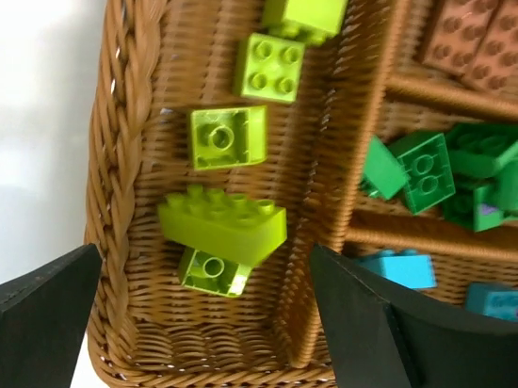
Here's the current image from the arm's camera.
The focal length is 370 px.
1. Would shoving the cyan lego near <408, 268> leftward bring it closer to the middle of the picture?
yes
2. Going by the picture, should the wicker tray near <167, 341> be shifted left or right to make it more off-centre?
left
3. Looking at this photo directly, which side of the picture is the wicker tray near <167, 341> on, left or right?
left
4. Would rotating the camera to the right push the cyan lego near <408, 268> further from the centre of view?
no
